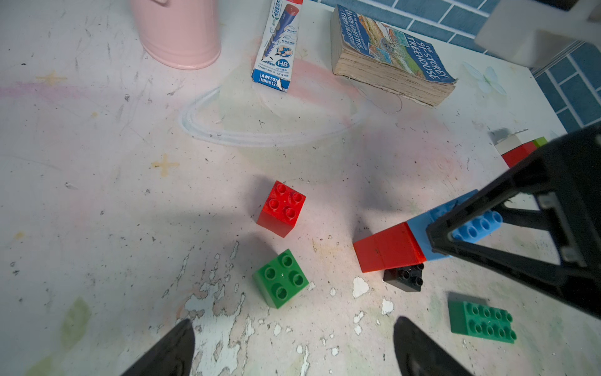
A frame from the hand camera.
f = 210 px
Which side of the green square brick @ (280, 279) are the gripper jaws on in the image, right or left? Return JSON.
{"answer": "right"}

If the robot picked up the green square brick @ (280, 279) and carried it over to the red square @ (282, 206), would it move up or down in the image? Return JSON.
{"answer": "up"}

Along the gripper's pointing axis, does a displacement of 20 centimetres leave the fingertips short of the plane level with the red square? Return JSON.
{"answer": false}

